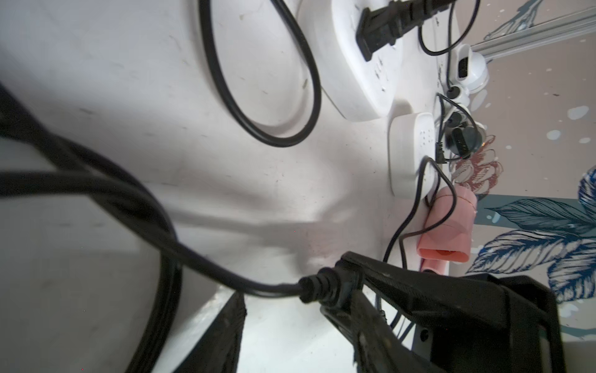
- How far does the TCP still need to travel forward to reach the level of the white power strip near <358, 83>?
a) 88 mm b) 129 mm
- a
- How far do I shift left or right to line up with the white power strip near <358, 83>?
a) right: 41 mm b) left: 41 mm
- a
- In the tool frame, what's the up/down move from the current aim to the white power strip near <358, 83>?
a) up: 80 mm b) down: 80 mm
- a
